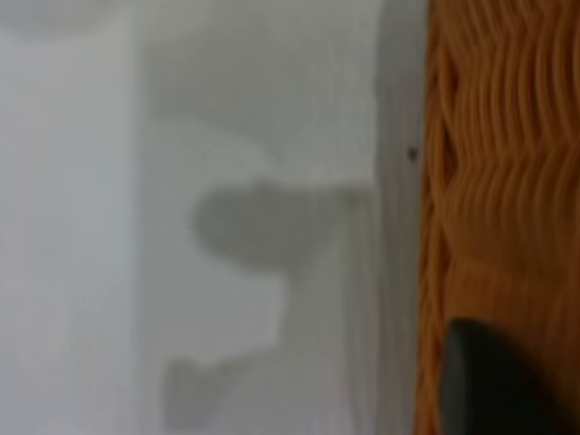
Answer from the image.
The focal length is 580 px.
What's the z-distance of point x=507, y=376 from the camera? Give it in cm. Point x=507, y=376 sits about 10.0 centimeters away.
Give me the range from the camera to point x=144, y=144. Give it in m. About 0.236 meters.
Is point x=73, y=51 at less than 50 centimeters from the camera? Yes
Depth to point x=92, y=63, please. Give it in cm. It's roughly 23.6 centimeters from the lens.
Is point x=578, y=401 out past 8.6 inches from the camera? No
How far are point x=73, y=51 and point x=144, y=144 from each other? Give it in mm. 46 millimeters or so.
